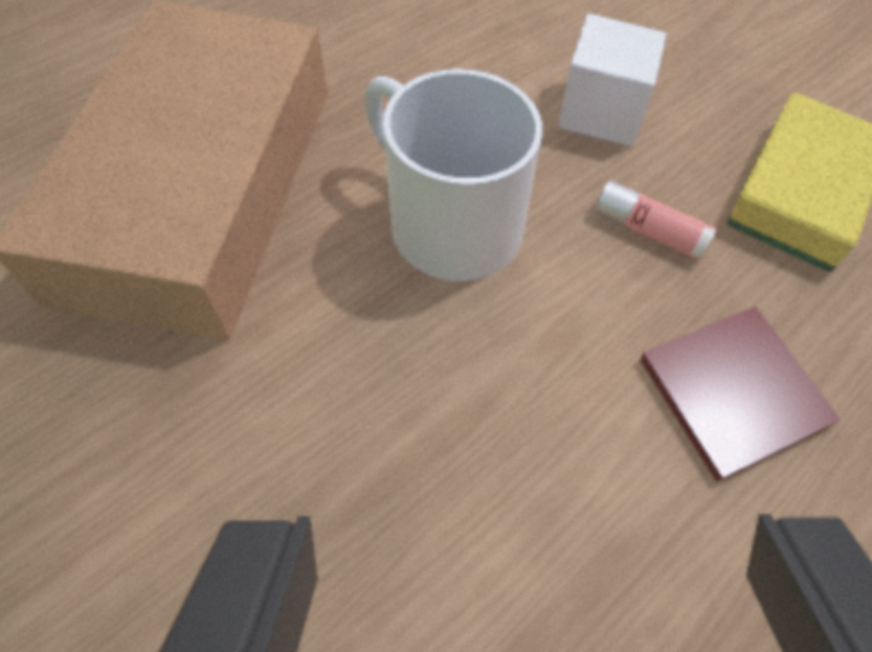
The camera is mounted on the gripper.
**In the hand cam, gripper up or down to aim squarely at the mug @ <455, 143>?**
up

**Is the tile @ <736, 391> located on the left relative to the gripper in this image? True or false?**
false

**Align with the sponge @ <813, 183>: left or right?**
right

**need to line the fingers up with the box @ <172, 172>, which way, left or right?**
left

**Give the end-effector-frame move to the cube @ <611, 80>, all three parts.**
right: 2.8 inches, then up: 1.9 inches, then forward: 14.0 inches

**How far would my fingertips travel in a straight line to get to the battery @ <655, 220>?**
12.7 inches

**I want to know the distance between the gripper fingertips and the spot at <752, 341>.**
11.8 inches

